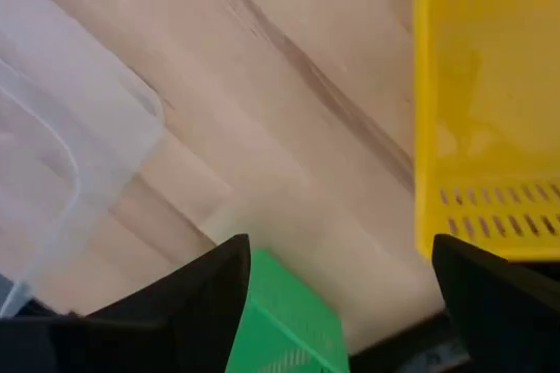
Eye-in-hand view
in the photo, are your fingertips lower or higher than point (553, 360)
The fingertips are higher in the photo.
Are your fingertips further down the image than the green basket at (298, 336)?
Nope.
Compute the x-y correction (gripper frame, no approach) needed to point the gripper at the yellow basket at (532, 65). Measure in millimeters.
You'd move 94 millimeters to the right and 55 millimeters up.
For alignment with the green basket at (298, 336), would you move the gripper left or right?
Left!
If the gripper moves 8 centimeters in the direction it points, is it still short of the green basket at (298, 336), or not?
Nope
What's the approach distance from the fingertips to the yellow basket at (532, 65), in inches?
Around 2.9 inches to go.
